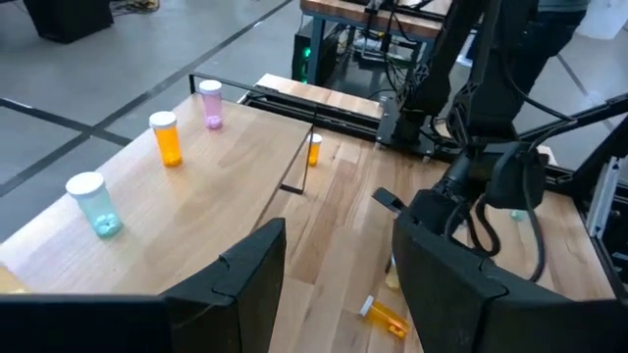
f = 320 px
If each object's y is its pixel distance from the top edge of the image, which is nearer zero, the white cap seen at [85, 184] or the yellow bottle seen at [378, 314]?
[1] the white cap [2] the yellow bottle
[1] the white cap
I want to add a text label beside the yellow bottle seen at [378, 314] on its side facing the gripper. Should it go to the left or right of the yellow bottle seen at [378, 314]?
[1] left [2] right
[1] left
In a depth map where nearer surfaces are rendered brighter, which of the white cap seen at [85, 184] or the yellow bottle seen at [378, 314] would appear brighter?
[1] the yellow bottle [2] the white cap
[2] the white cap
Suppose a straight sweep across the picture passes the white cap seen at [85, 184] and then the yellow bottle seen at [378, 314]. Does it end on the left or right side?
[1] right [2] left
[1] right
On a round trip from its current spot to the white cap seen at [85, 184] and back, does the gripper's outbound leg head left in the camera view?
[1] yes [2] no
[1] yes
